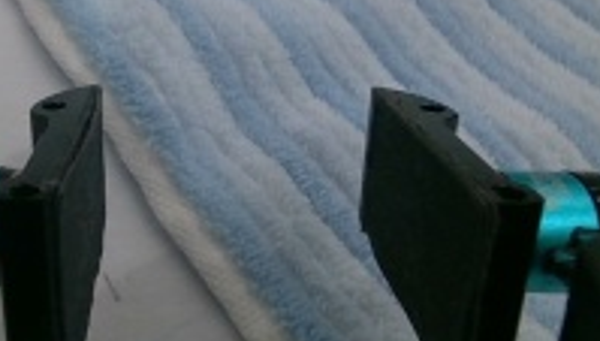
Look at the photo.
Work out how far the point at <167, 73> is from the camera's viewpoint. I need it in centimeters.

Depth: 13.6 cm.

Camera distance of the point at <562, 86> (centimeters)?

Depth: 16.6 cm.

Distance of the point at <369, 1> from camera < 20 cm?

Yes

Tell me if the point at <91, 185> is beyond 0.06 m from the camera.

Yes

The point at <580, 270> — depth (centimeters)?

7.4 cm.

